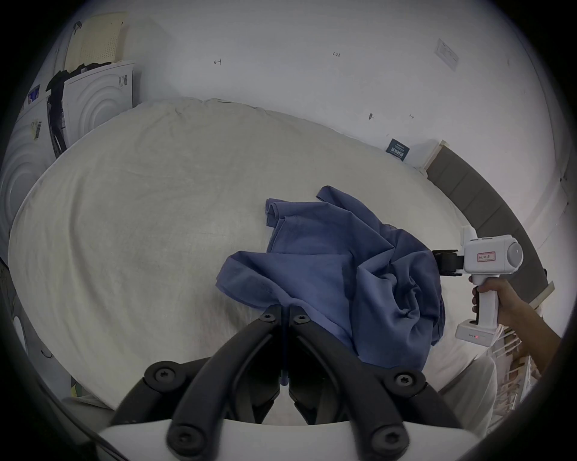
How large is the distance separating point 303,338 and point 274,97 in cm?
110.8

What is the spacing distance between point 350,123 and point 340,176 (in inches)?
29.40

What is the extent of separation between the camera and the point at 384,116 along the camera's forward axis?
826 mm

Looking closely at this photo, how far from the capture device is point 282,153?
421 millimetres

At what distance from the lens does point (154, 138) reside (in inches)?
12.98

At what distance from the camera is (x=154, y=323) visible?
0.412ft

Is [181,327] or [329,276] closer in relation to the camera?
[181,327]

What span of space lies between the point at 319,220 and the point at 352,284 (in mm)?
105

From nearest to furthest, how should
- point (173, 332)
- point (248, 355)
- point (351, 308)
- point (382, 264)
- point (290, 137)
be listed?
1. point (248, 355)
2. point (173, 332)
3. point (351, 308)
4. point (382, 264)
5. point (290, 137)

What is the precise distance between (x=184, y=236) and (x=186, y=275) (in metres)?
0.057

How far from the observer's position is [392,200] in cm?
44.2

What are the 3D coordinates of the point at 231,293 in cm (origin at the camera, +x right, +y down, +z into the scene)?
(-5.8, 6.3, 16.0)

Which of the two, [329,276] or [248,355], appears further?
[329,276]

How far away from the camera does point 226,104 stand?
27.49 inches

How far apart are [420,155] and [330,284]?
138.8 cm

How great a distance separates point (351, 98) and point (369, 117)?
0.172 metres

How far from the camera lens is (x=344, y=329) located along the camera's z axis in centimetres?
17.0

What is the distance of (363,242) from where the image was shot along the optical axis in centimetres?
24.1

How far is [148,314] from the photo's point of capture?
0.418 feet

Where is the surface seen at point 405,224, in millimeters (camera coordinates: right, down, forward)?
(308, -19, 386)

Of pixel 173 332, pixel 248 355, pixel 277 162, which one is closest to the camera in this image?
pixel 248 355

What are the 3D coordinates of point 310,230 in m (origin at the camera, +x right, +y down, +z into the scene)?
(0.031, -0.002, 0.249)
